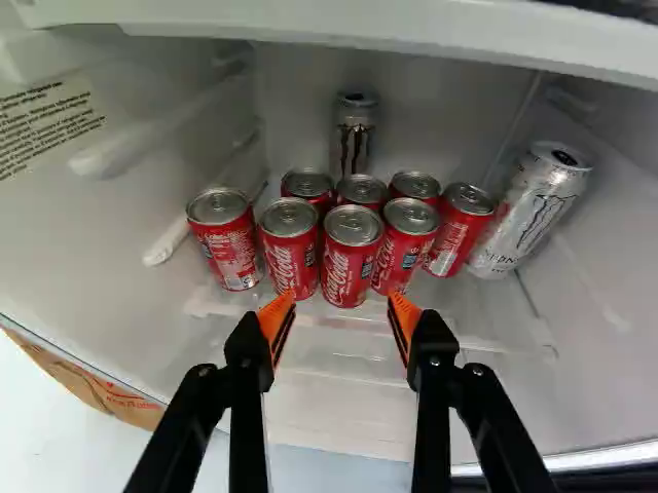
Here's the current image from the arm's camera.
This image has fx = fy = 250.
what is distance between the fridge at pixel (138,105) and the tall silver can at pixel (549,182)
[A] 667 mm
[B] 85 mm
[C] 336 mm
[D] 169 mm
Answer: C
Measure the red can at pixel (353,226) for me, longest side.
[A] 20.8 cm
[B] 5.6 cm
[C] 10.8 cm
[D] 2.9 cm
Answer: C
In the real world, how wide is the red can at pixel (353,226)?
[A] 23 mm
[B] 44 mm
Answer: B
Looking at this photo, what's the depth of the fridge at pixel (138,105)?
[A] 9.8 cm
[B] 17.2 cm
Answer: B
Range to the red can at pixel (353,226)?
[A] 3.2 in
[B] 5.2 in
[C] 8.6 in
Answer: C
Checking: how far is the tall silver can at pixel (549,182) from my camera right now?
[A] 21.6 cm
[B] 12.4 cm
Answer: A
